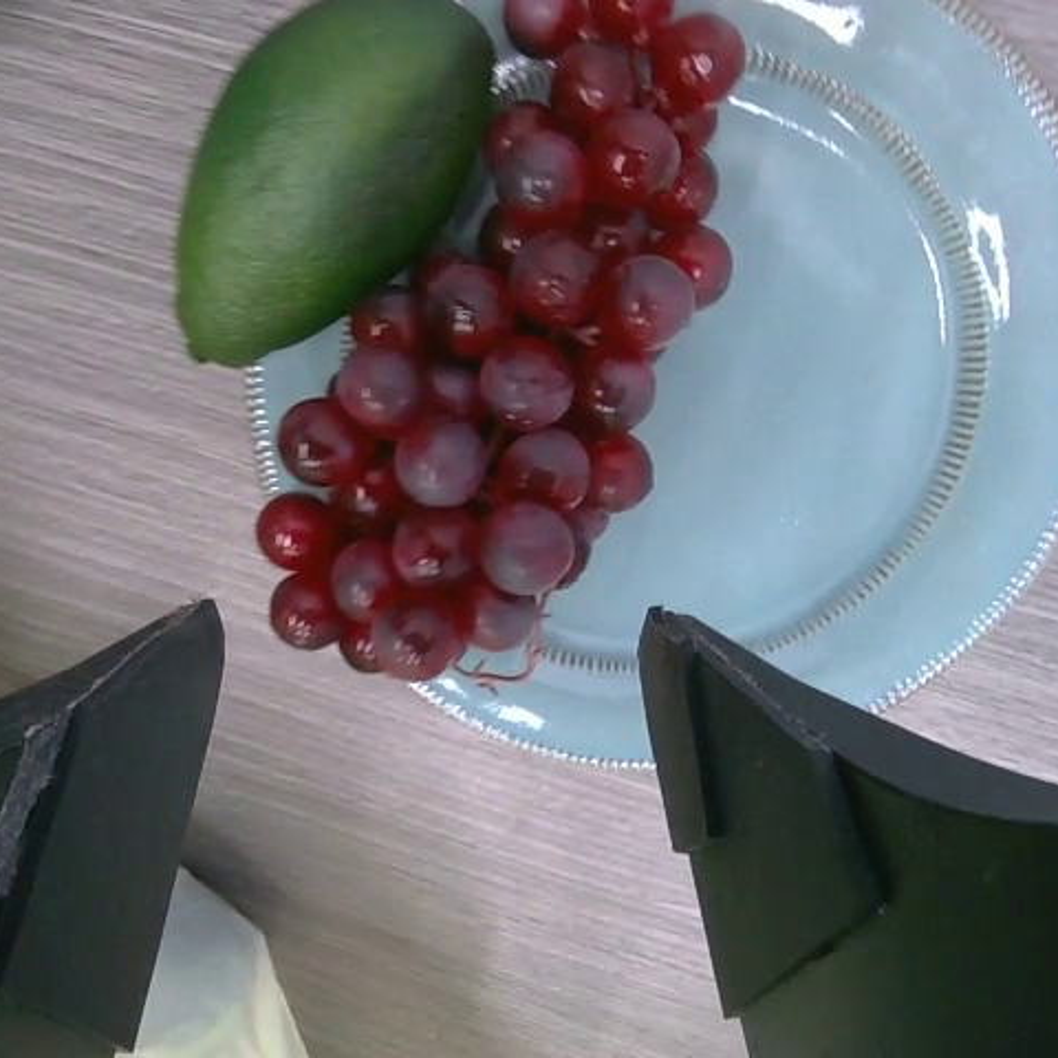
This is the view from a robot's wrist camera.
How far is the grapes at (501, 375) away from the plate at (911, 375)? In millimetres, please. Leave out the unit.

113

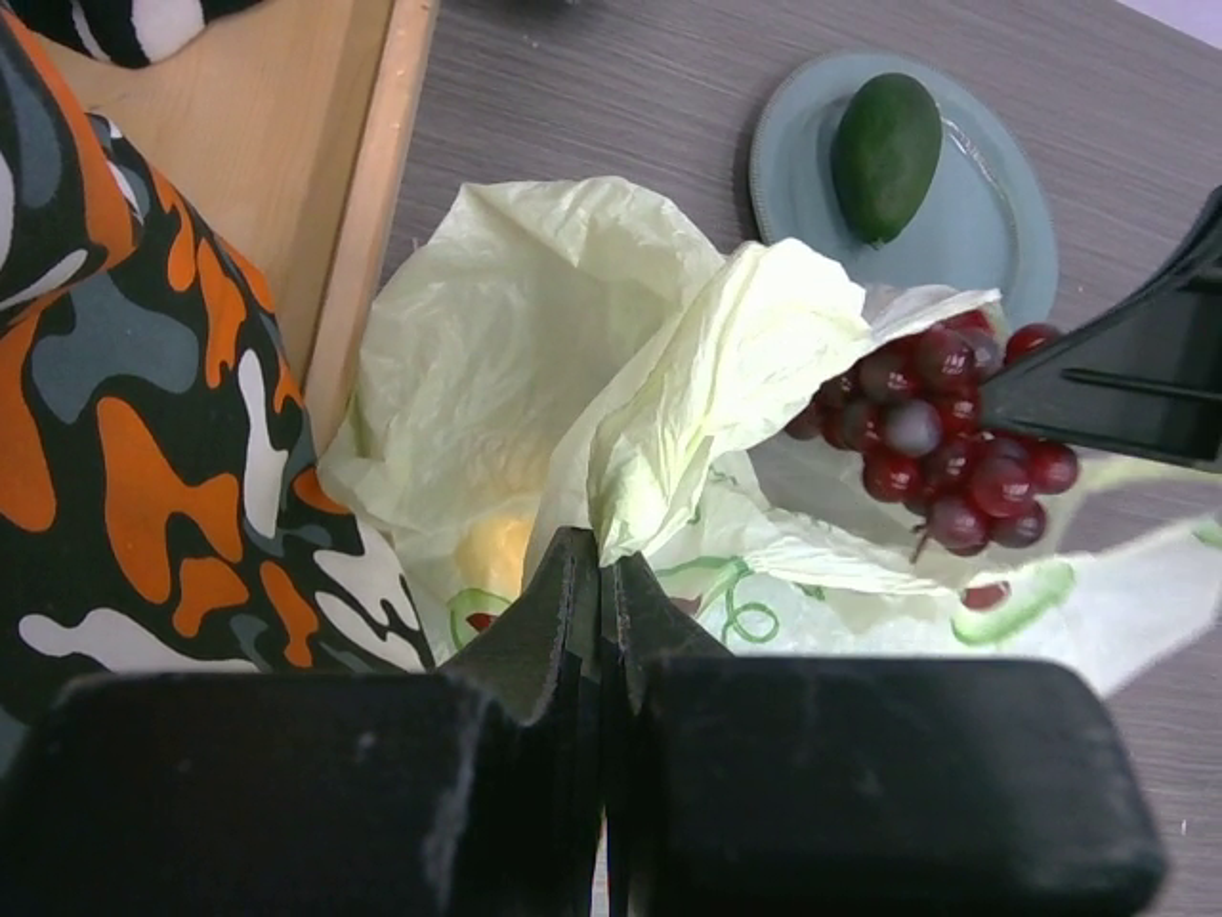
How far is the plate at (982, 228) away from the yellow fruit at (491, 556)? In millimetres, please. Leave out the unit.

406

